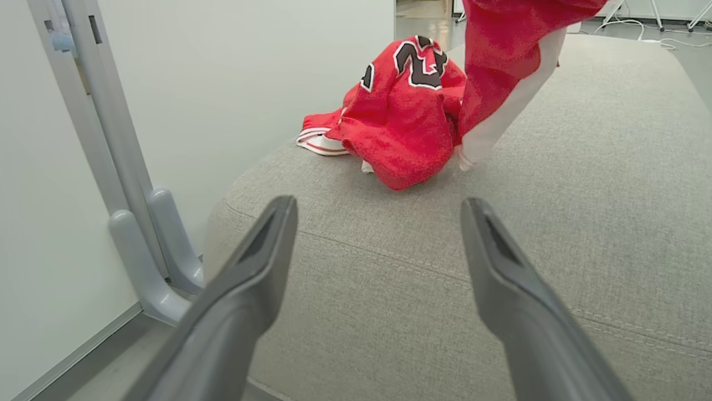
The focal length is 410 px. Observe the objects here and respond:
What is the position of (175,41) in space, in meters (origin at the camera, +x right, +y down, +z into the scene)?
(-0.275, -0.244, 0.623)

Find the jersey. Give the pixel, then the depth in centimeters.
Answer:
(409, 109), 36.1 centimeters

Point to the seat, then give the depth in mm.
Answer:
[584,234], 310 mm

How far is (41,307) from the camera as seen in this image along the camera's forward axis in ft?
1.74

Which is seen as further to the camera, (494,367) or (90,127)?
(90,127)

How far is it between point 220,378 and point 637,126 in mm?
540

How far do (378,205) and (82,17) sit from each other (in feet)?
1.47

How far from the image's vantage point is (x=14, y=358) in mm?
510

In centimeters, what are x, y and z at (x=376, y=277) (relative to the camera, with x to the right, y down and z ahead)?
(1.7, 6.3, 33.8)

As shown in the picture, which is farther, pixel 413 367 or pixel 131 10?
pixel 131 10

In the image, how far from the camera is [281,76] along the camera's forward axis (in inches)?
33.65

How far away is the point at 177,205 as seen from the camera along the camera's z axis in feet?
2.27

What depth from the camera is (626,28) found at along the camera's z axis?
9.853 ft

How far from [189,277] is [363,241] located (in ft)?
1.51

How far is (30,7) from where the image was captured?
0.45 metres

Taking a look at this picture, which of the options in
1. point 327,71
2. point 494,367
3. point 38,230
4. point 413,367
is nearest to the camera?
point 494,367

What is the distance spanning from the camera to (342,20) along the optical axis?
1.01 m

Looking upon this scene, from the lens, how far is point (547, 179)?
36.8cm

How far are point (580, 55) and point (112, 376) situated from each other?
0.97 metres
